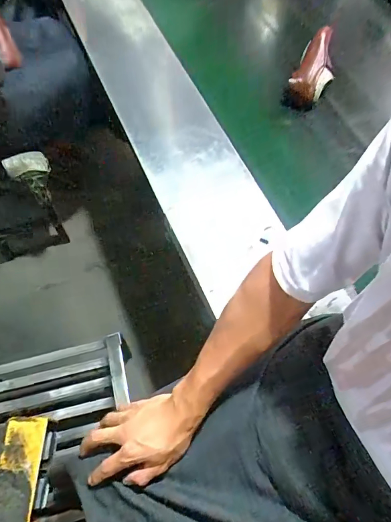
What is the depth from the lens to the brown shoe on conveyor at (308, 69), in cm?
104.6
